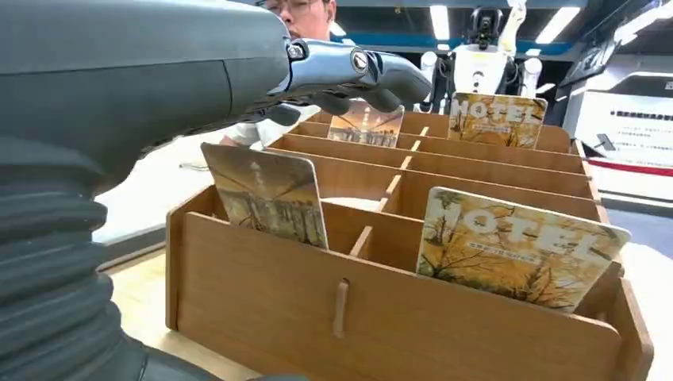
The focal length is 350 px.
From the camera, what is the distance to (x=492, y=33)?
194.2 cm
